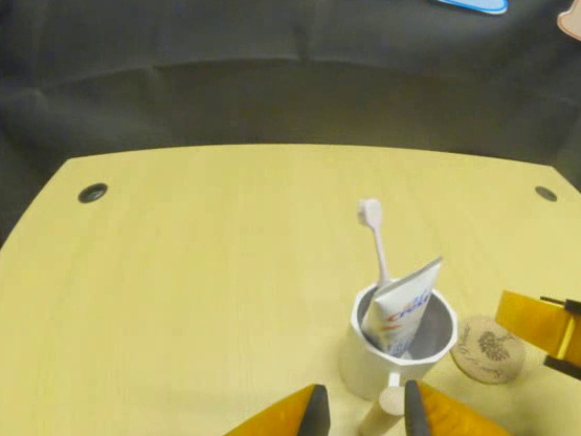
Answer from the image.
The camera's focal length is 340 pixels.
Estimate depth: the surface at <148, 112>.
~63.2 centimeters
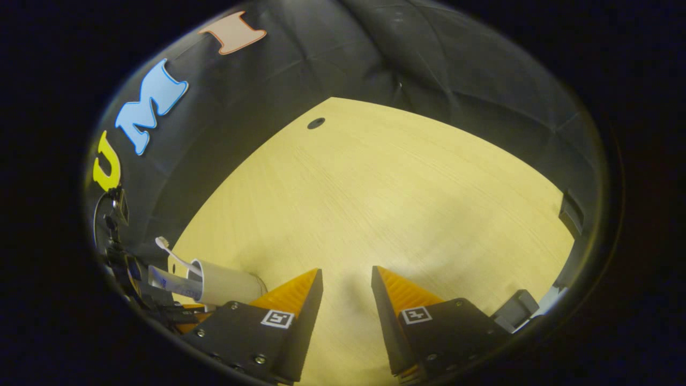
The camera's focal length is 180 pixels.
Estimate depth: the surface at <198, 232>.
~43.8 centimeters
